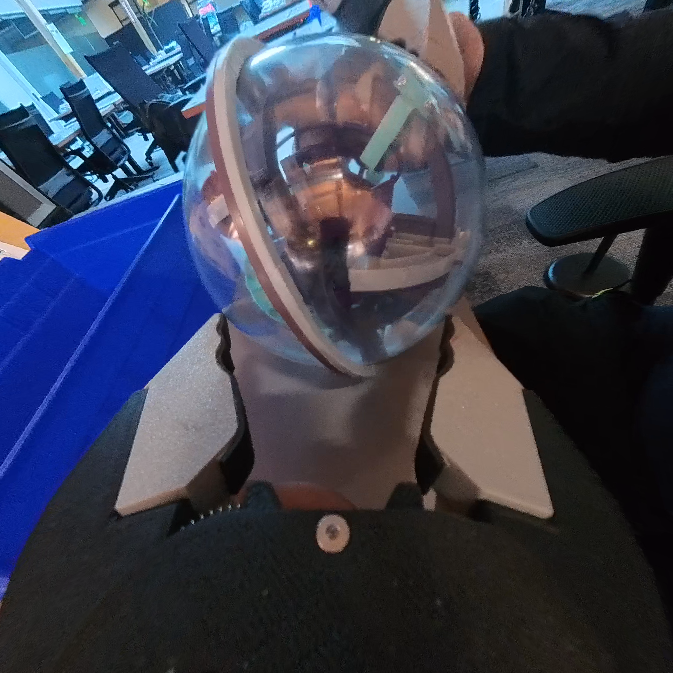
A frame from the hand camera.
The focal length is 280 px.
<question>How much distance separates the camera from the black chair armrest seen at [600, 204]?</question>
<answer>12.1 in</answer>
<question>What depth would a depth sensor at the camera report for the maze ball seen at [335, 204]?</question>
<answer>3.6 in</answer>
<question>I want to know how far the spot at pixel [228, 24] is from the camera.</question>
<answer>173.1 in</answer>
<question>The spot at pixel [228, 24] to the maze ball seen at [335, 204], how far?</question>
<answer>262.6 in</answer>
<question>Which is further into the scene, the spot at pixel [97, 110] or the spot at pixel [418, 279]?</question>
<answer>the spot at pixel [97, 110]</answer>
